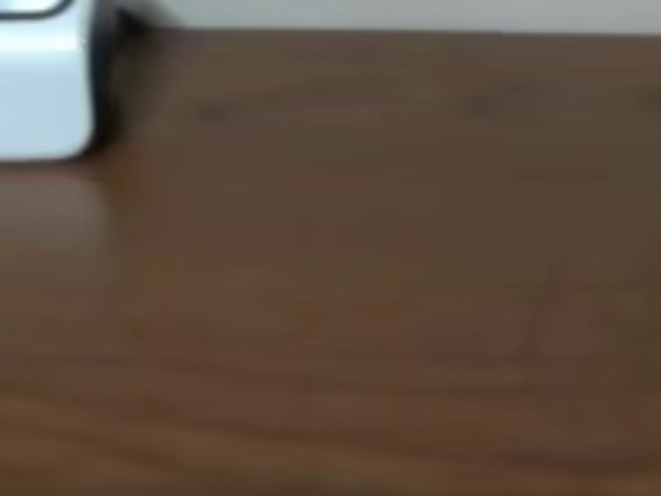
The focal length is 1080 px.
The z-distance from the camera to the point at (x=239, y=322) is 395 mm.
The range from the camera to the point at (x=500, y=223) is 446 mm.
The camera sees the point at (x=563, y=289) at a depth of 409 mm.
